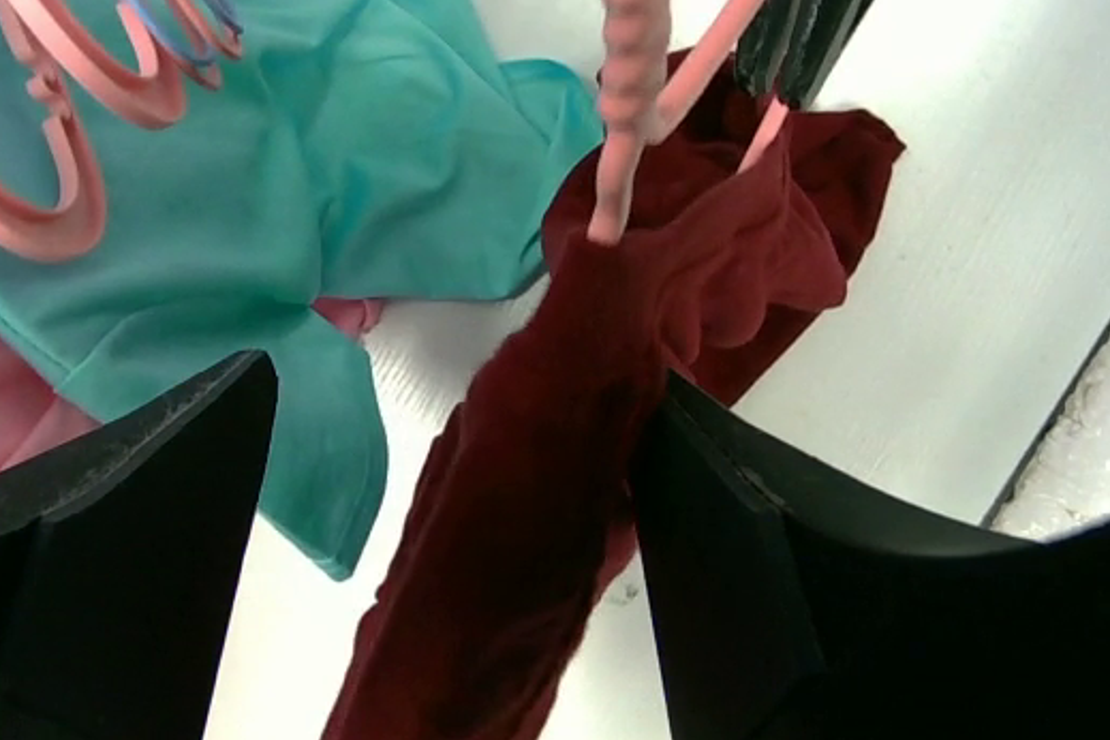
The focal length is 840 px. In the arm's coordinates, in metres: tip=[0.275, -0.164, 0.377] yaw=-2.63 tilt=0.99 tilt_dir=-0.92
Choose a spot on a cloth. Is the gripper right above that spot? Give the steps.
Cloth: at (473, 533)
Where the gripper would land: (592, 359)
Error right in the picture: about 0.010 m (measured in the arm's xy plane; from this camera angle, the point appears left of the landing spot)
Error up in the picture: about -0.024 m
Picture right, in the arm's axes = (cos(yaw), sin(yaw)) = (cos(-2.63), sin(-2.63)) = (-0.872, -0.490)
Picture up, in the arm's axes = (-sin(yaw), cos(yaw)) = (0.490, -0.872)
Move = error right * picture right + error up * picture up = 0.010 * (-0.872, -0.490) + (-0.024) * (0.490, -0.872) = (-0.020, 0.016) m
Target = tip + move = (0.275, -0.164) + (-0.020, 0.016) = (0.255, -0.148) m
Length of the move = sqrt((-0.020)^2 + 0.016^2) = 0.026 m
Lined up (within 0.02 m)? 0.026 >= 0.02, so no
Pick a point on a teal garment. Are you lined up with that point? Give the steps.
Teal garment: at (368, 159)
Where the gripper would land: (592, 359)
Error right in the picture: about -0.132 m
Error up in the picture: about 0.120 m
Picture right, in the arm's axes = (cos(yaw), sin(yaw)) = (cos(-2.63), sin(-2.63)) = (-0.872, -0.490)
Picture up, in the arm's axes = (-sin(yaw), cos(yaw)) = (0.490, -0.872)
Move = error right * picture right + error up * picture up = -0.132 * (-0.872, -0.490) + 0.120 * (0.490, -0.872) = (0.174, -0.040) m
Target = tip + move = (0.275, -0.164) + (0.174, -0.040) = (0.449, -0.204) m
Length of the move = sqrt(0.174^2 + (-0.040)^2) = 0.179 m
Lined up (within 0.02 m)? 0.179 >= 0.02, so no
